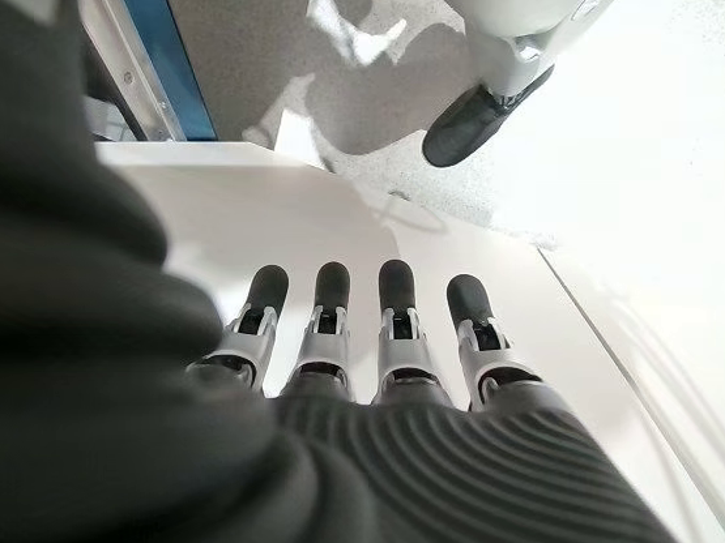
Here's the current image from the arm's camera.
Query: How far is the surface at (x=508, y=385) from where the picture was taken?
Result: 3.3 inches
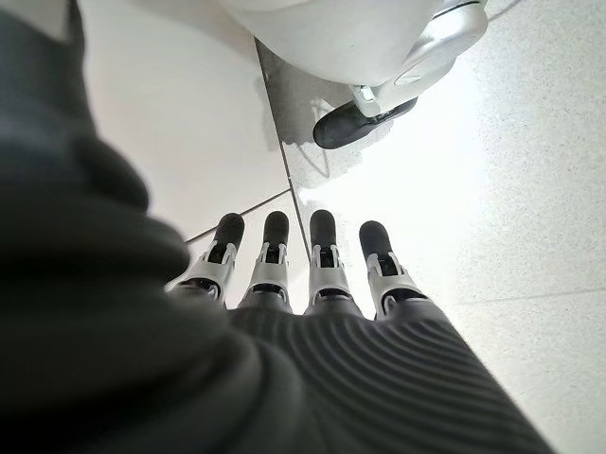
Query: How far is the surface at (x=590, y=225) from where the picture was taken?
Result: 17.0 inches
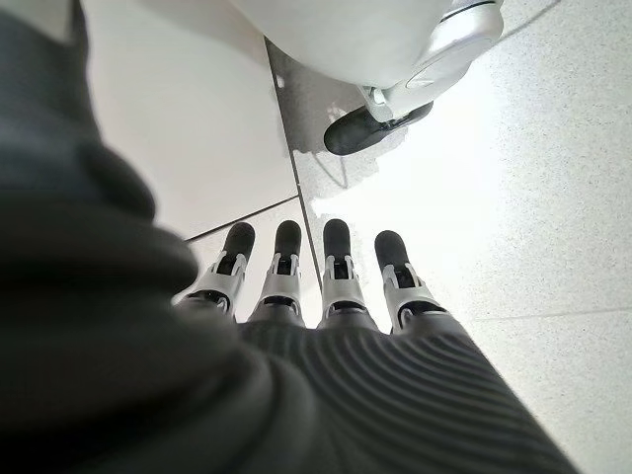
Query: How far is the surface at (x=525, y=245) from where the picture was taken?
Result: 18.9 inches
